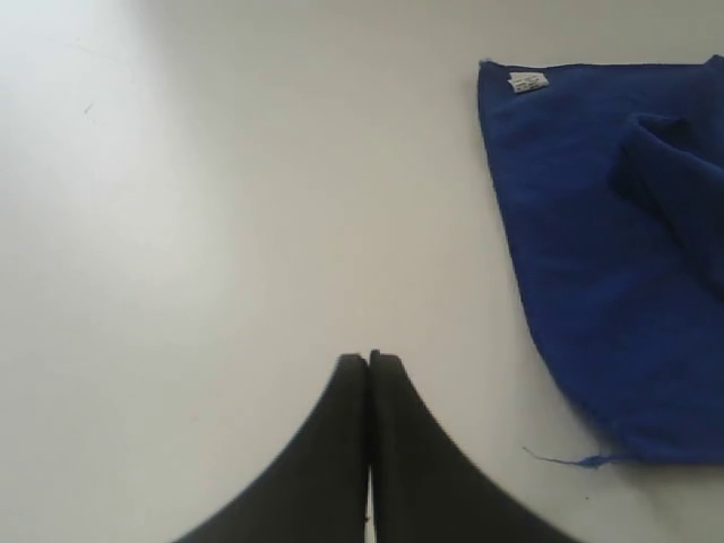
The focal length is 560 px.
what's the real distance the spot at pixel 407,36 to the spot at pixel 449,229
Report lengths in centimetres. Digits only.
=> 19.5
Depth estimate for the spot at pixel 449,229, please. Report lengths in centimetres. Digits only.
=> 34.1
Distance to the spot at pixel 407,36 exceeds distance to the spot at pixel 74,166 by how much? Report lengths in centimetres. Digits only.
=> 7.9
